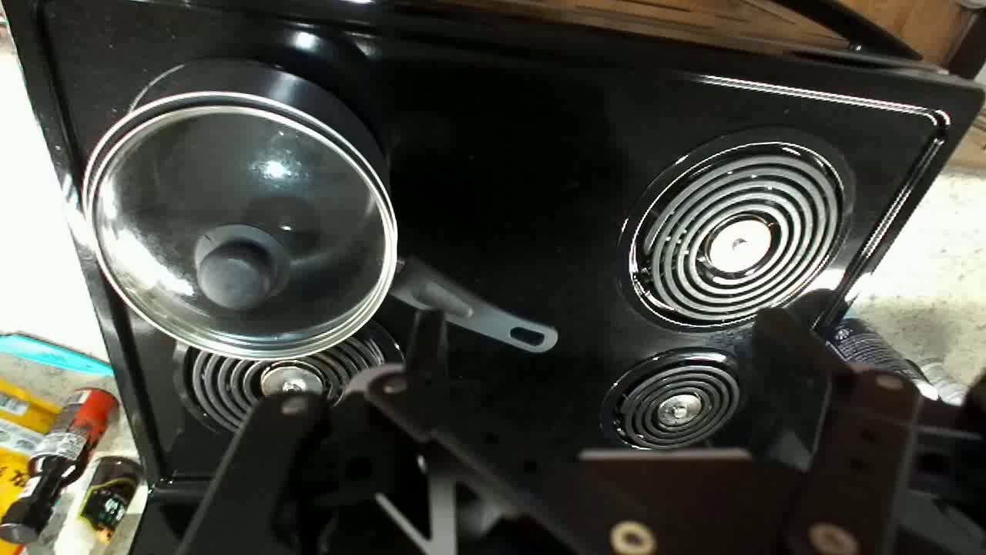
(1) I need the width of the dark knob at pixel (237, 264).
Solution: I'd estimate 4.4 cm.
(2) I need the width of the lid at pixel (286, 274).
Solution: I'd estimate 19.0 cm.
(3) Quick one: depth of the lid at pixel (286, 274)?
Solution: I'd say 36.6 cm.
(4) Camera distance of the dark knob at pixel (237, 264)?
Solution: I'd estimate 33.7 cm.
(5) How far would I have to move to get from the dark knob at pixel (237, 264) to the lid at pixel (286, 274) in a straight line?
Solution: I get 3.4 cm.
